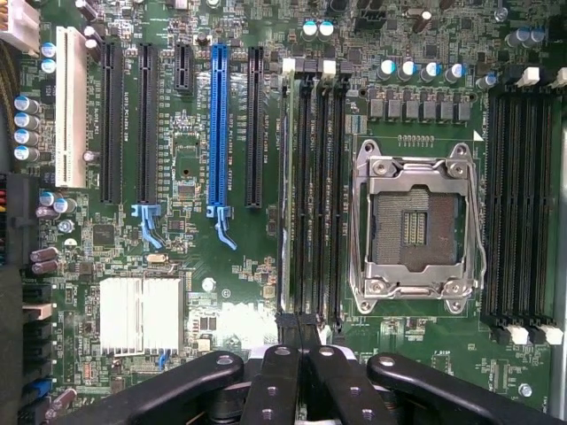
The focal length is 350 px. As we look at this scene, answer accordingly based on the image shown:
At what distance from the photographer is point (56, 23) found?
19.8cm

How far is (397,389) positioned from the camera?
0.09 m

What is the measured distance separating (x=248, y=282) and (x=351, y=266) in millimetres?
61

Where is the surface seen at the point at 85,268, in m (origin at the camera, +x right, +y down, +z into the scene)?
(-0.115, 0.030, 0.201)

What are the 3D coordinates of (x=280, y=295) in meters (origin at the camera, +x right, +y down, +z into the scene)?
(-0.001, 0.046, 0.205)

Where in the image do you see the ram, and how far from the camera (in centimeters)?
(286,186), 20.4 centimeters

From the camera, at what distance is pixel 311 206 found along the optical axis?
0.20m

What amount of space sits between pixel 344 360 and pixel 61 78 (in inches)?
7.78

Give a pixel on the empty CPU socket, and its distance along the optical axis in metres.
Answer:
(416, 226), 0.206 metres

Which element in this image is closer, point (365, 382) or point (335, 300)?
point (365, 382)

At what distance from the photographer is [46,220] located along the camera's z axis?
200 mm

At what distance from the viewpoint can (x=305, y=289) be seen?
0.670 feet

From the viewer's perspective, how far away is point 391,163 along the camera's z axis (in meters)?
0.20

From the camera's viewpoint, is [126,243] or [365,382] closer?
[365,382]

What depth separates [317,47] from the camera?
0.669ft

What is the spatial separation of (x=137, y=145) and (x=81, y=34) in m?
0.07

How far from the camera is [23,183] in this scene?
0.610 ft

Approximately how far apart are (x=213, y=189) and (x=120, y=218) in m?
0.06

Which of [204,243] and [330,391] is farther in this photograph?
[204,243]
